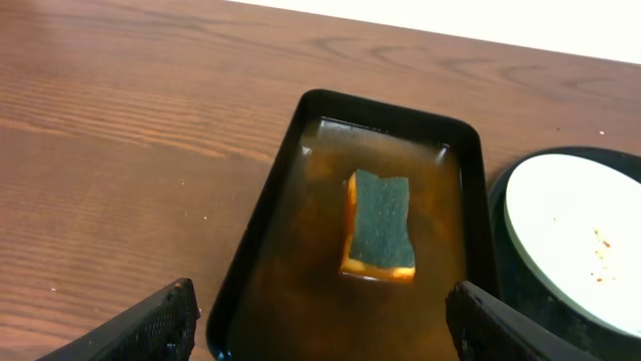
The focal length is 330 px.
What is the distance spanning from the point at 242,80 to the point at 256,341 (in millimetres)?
305

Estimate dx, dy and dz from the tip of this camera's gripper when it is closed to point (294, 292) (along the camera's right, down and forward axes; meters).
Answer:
(-0.021, 0.051, 0.153)

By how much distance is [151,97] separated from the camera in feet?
1.217

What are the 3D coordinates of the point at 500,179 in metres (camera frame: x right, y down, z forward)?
(0.179, -0.001, 0.328)

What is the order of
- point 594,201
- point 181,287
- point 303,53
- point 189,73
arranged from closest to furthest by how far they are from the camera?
point 181,287
point 594,201
point 189,73
point 303,53

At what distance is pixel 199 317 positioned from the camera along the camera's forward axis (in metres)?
0.225

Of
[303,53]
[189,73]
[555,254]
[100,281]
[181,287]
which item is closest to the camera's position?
[181,287]

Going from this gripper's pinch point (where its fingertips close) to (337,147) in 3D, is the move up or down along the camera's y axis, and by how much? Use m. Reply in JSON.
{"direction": "up", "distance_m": 0.069}

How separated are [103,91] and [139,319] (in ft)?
1.281

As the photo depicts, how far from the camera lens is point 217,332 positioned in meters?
0.208

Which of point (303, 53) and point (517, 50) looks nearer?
point (303, 53)

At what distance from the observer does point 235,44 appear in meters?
0.460

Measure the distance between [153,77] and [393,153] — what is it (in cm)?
30.1

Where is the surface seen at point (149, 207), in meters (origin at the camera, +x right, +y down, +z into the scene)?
(-0.152, 0.022, 0.283)

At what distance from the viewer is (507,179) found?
0.329 meters

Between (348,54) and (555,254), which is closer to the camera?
(555,254)

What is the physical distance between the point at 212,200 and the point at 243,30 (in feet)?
1.016

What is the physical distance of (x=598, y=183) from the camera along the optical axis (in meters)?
0.333

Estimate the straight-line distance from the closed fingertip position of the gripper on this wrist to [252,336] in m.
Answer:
0.157

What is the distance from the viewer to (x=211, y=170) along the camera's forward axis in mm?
314

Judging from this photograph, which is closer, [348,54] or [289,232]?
[289,232]

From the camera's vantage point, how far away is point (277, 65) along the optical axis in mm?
437

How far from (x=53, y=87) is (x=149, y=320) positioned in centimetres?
41.9

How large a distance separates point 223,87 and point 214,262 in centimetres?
22.8

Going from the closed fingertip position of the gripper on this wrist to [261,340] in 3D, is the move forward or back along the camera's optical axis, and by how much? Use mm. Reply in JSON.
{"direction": "forward", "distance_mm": 129}

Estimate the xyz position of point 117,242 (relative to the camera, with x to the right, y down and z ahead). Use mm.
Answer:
(-166, 49, 260)

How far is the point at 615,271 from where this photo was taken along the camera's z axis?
286mm
